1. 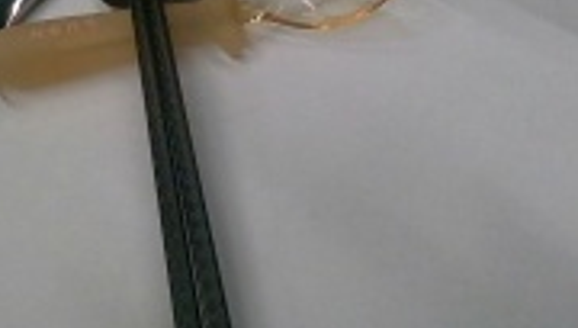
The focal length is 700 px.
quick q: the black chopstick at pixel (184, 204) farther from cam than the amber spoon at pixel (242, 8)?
no

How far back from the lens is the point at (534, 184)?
The depth is 6.7 inches.

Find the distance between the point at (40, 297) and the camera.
The point at (40, 297) sits about 6.3 inches away.

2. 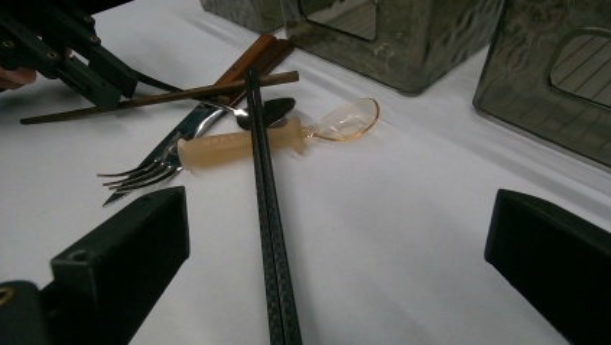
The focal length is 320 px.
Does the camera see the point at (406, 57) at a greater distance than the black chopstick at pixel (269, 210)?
yes

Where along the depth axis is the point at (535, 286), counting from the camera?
Somewhere near 2.8 inches.

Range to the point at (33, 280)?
Roughly 6.5 inches.

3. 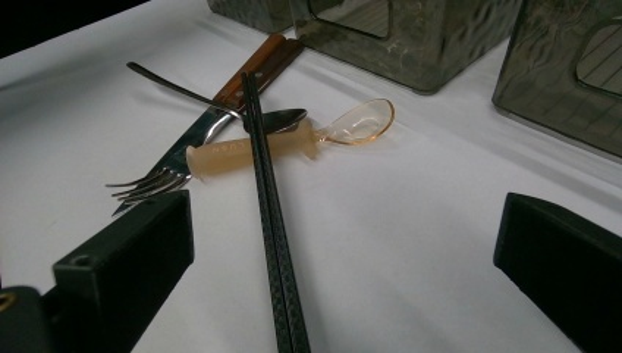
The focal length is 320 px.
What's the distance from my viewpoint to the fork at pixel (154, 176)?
Around 8.1 inches.

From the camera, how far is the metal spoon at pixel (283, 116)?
Depth: 8.2 inches.

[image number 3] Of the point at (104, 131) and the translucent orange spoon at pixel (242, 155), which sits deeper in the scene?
The point at (104, 131), I'd say.

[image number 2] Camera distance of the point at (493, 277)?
It's 5.2 inches away.

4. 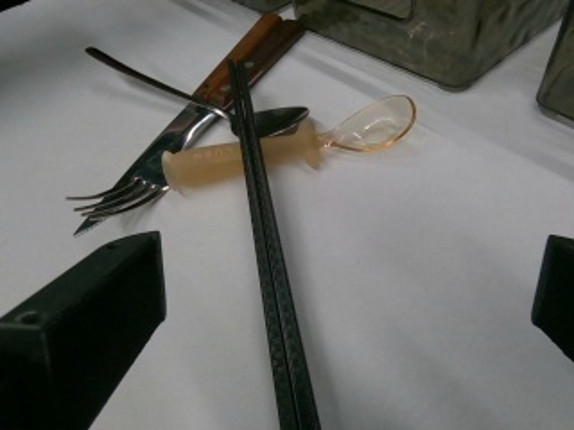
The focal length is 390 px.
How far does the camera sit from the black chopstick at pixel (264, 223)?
Around 6.6 inches.

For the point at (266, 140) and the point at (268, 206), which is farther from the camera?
The point at (266, 140) is the farther one.

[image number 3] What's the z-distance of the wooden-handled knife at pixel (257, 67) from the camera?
Around 10.4 inches.

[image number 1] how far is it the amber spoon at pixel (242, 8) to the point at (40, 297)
That's roughly 4.1 inches.

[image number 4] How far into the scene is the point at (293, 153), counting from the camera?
The camera is 7.8 inches from the point at (293, 153).

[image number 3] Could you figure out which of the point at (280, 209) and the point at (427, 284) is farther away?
The point at (280, 209) is further away.

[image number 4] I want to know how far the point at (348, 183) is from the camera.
Depth: 7.3 inches.

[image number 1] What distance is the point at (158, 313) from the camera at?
6.2 inches or so.

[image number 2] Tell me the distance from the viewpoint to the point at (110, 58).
Maybe 9.6 inches.

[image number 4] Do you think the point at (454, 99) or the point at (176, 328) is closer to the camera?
The closer one is the point at (176, 328).

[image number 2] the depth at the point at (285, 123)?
That's 8.1 inches.

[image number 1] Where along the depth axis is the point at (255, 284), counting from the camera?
I'd estimate 6.3 inches.

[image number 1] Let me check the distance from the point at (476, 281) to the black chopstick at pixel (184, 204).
Roughly 2.6 inches in a straight line.

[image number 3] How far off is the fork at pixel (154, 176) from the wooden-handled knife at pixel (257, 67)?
~4.8 inches

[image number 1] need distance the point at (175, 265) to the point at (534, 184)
roughly 3.4 inches

